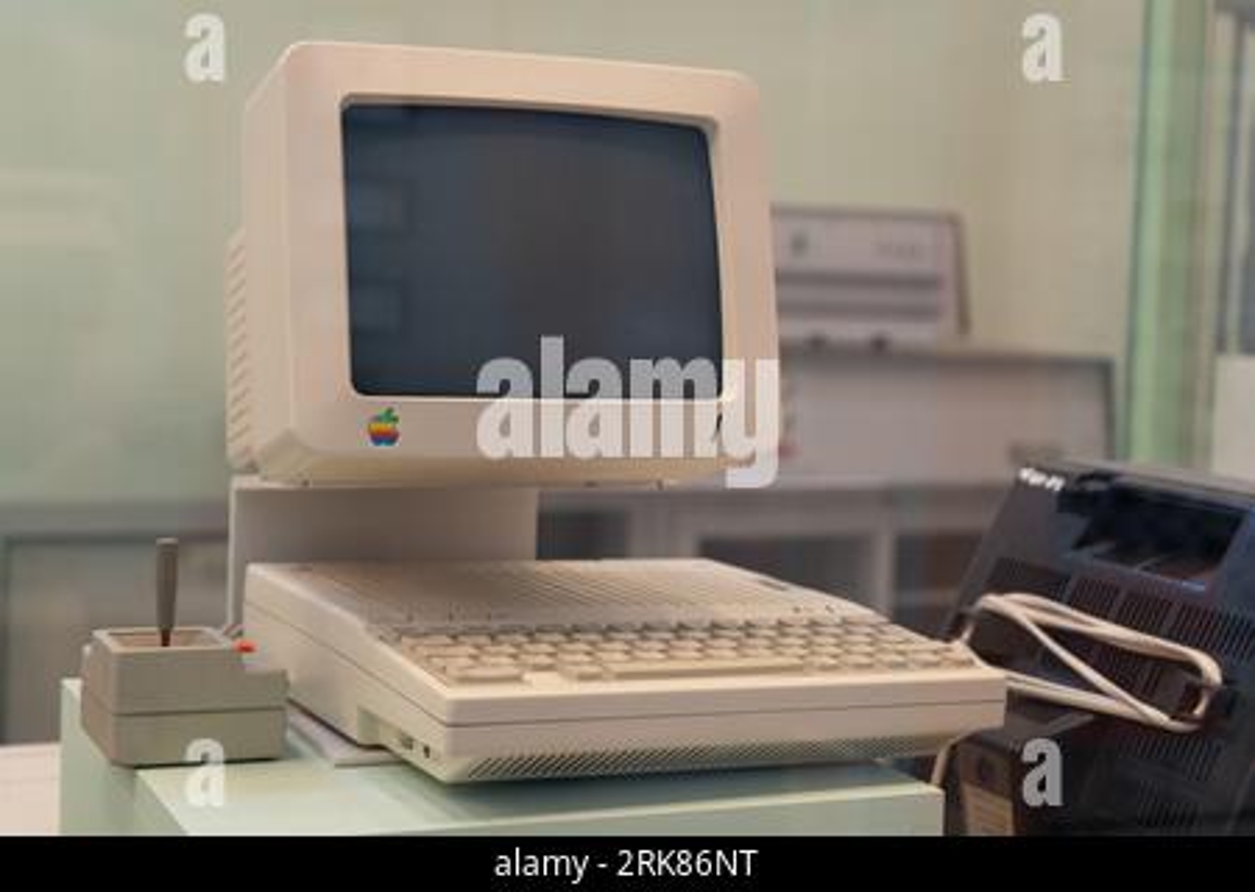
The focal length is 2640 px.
(1) Is the monitor stand farther from the camera than the beige keyboard at x=609, y=667, or is it the other way around?
1. the monitor stand 2. the beige keyboard
Solution: 1. the monitor stand
(2) Find the depth of the keyboard key at x=704, y=667.
1. 1.2 meters 2. 0.8 meters
Solution: 1. 1.2 meters
(3) How far from the camera would you say the monitor bezel is?
1. 0.8 meters 2. 1.3 meters 3. 0.5 meters 4. 0.3 meters
Solution: 2. 1.3 meters
